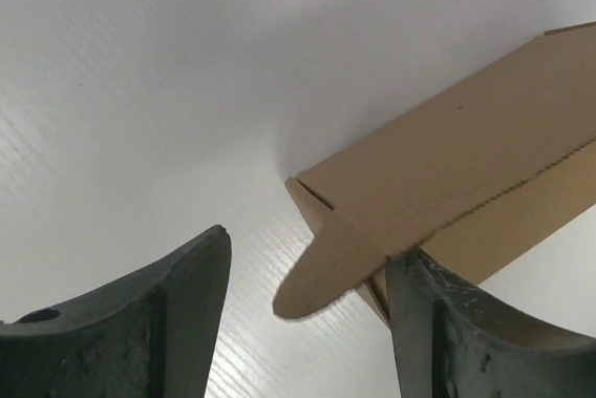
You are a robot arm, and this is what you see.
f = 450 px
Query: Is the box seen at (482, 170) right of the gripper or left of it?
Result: right
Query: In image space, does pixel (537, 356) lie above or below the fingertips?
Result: below
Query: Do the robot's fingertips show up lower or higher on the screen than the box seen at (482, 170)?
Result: lower
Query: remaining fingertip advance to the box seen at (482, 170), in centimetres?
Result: 1.0 centimeters
